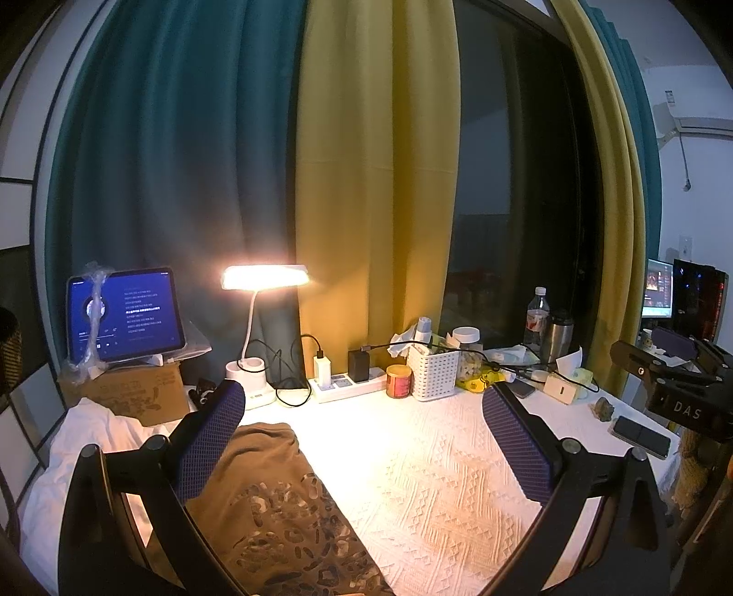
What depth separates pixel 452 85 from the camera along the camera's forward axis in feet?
1.45

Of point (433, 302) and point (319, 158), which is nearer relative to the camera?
point (319, 158)

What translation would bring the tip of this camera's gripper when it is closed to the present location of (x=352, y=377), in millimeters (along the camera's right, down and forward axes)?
(-27, 135, 500)

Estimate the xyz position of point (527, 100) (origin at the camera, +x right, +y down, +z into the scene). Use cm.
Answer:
(72.6, -89.9, 84.9)

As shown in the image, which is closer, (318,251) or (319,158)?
(319,158)

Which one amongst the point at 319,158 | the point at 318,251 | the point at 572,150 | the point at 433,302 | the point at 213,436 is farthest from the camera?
the point at 572,150

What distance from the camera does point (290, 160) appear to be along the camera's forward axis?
49.7 centimetres

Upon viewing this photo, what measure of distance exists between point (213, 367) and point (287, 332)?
0.639 ft

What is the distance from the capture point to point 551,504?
0.142ft

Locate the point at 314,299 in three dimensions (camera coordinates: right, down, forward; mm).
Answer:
(-105, -7, 583)

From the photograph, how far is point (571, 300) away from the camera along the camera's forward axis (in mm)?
907

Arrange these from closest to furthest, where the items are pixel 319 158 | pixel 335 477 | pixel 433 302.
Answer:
pixel 335 477
pixel 319 158
pixel 433 302

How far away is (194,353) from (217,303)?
0.12 m

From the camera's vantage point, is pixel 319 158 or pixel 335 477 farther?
pixel 319 158

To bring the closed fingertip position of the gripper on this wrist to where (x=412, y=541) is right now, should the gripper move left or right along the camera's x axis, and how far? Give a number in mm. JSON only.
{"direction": "right", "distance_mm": 61}

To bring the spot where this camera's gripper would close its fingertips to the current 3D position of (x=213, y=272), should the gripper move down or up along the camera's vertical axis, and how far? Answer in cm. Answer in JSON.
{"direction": "up", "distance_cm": 9.4}

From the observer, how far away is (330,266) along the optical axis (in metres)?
0.56

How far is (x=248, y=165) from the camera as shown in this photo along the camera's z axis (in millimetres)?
442

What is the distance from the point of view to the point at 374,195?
0.57m

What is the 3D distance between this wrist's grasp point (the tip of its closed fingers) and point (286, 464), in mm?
332

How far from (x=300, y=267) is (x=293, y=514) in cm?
38.2

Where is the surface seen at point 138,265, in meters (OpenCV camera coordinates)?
(-0.482, -0.080, 0.453)

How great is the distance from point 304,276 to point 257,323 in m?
0.17

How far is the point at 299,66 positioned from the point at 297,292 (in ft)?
1.64

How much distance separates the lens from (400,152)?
552 millimetres

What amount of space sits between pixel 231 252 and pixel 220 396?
458 mm

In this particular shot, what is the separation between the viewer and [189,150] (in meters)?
0.40
